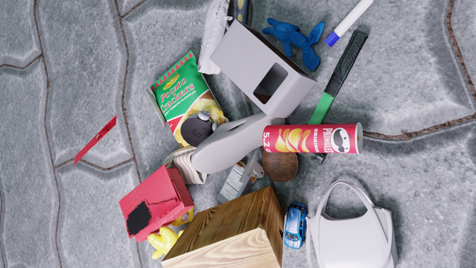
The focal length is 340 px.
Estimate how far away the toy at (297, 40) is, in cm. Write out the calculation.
Edge pixels: (262, 31), (322, 31)
True size ~ 15.0 cm
Size in the image = 322 - 262 = 60 px
Depth = focal length * true size / size in the image = 340 * 15.0 / 60 = 85.0 cm
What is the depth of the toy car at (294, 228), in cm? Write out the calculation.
Edge pixels: (298, 202), (293, 248)
True size ~ 11.9 cm
Size in the image = sqrt((298 - 293)**2 + (248 - 202)**2) = 46 px
Depth = focal length * true size / size in the image = 340 * 11.9 / 46 = 88.0 cm
